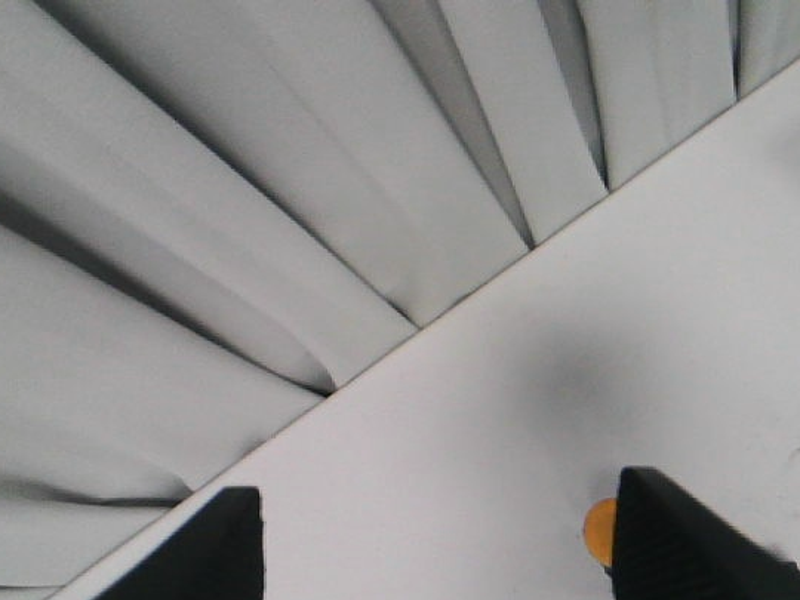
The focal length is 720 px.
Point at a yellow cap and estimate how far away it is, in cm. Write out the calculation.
Position in the image: (597, 531)
Opposite edges: (596, 558), (600, 500)
Size in the image = √((600 - 596)² + (558 - 500)²) = 58 px
Physical size ≈ 3.4 cm
Distance from the camera = focal length × physical size / size in the image = 720 × 3.4 / 58 = 42.2 cm
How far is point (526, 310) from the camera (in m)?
0.60
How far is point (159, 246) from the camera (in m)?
0.41
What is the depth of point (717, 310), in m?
0.54
